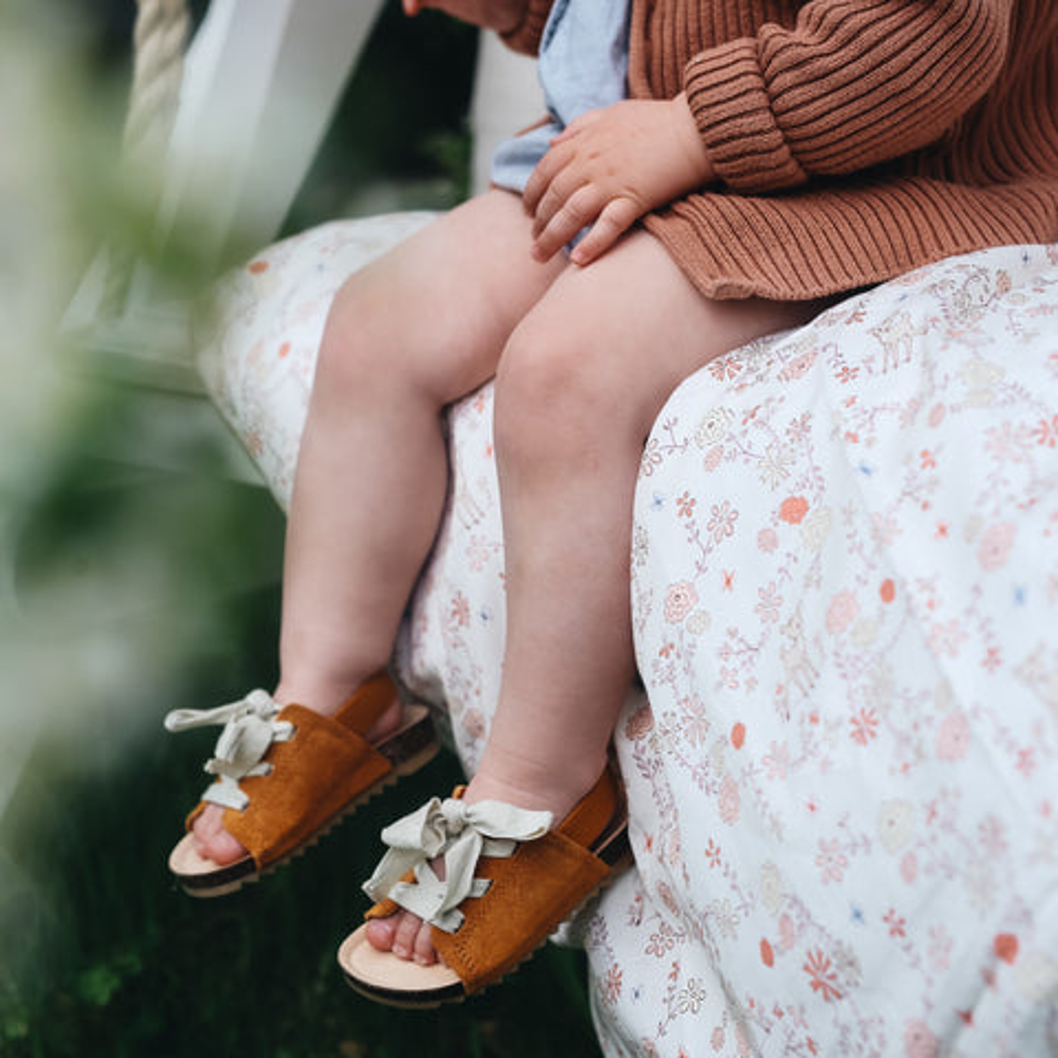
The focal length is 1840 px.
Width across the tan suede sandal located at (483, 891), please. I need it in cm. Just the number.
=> 7.1
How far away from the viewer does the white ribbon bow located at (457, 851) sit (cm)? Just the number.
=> 71.3
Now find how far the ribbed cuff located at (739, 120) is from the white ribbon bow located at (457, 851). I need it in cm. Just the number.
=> 31.6
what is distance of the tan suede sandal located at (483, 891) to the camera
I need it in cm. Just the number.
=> 71.7
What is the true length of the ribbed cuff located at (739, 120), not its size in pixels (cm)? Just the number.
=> 6.2
